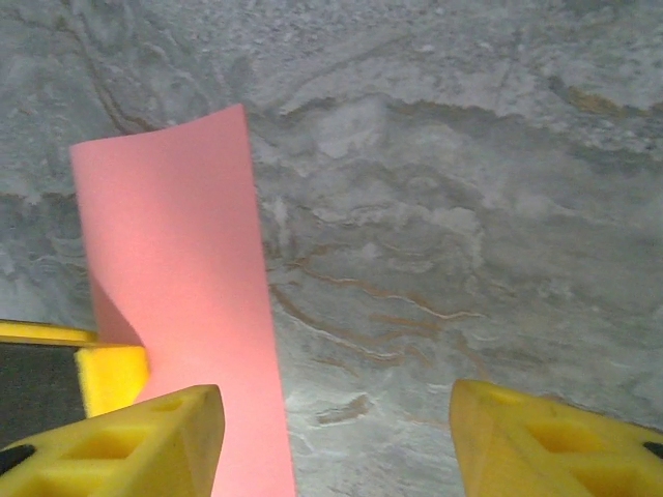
Depth check: is the spot at (x=559, y=424) in front of the spot at (x=327, y=278) from the camera's point of view? Reply YES or NO.
YES.
Is the spot at (x=150, y=332) less than 37 cm out from the lens? Reply YES or NO.
YES.
Farther one, the spot at (x=632, y=314) or the spot at (x=179, y=286)? Answer in a sentence.
My answer is the spot at (x=179, y=286).
From the viewpoint of this shot, is the spot at (x=404, y=45) under 8 cm away? Reply YES or NO.
NO.
